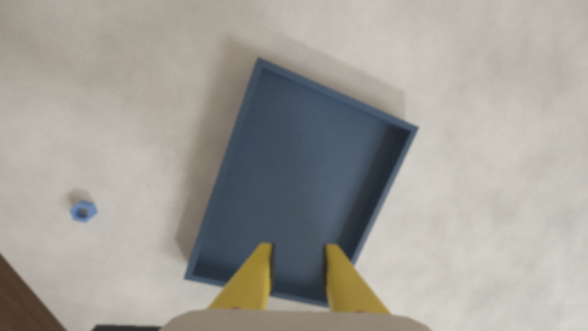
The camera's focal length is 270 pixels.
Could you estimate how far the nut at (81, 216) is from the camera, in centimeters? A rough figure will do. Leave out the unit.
18

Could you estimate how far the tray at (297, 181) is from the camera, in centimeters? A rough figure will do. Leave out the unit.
21

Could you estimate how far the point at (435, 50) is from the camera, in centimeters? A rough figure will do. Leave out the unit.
21

